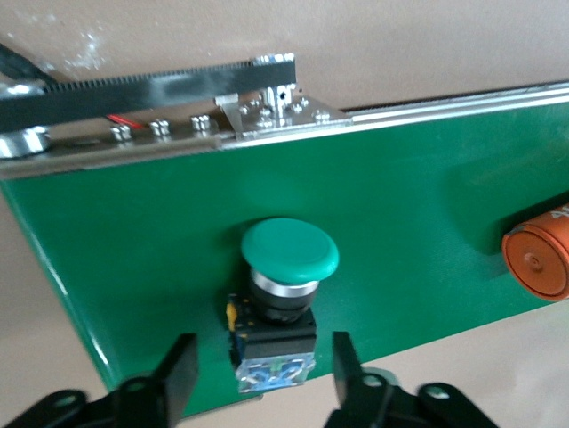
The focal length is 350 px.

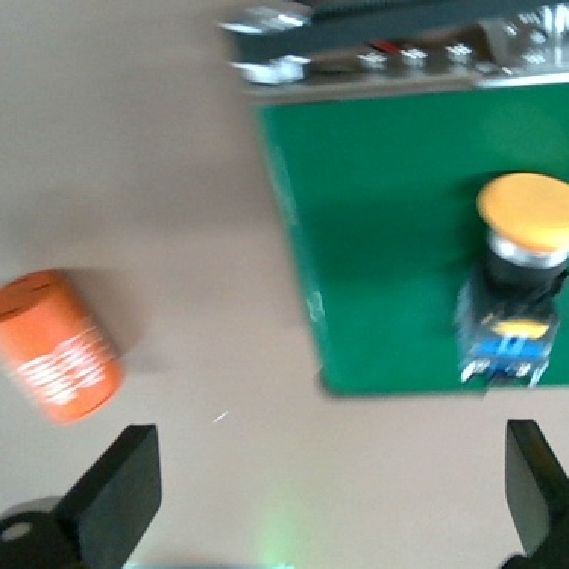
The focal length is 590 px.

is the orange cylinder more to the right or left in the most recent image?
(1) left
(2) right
1
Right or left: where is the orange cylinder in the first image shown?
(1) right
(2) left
1
